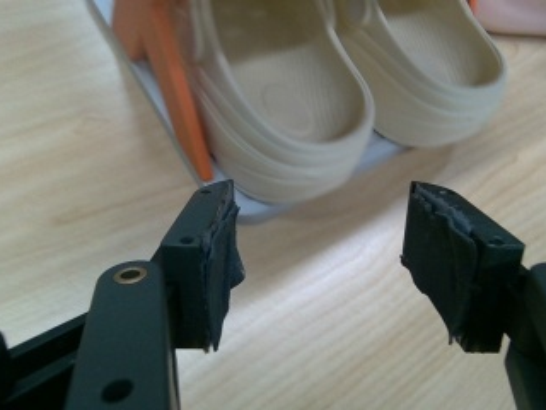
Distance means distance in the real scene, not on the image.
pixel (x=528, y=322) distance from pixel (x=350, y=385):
0.13 m.
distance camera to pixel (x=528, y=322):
0.07 m.
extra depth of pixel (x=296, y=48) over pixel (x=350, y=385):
0.05 m.
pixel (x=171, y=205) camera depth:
0.22 m.
